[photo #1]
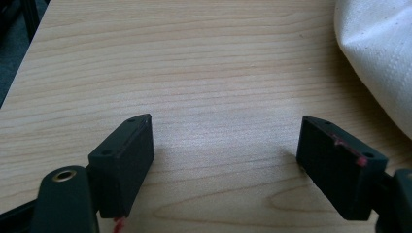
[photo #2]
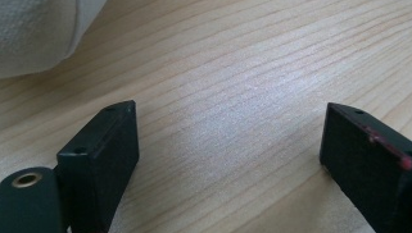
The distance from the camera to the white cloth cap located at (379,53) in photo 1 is 9.7 cm.
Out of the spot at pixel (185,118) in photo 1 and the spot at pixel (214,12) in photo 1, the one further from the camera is the spot at pixel (214,12) in photo 1.
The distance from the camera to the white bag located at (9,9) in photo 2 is 5.0 cm.
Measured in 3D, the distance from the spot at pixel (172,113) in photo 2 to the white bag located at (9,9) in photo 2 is 7.0 cm.
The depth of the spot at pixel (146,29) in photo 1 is 15.0 cm.
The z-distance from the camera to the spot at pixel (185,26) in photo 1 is 15.2 cm.
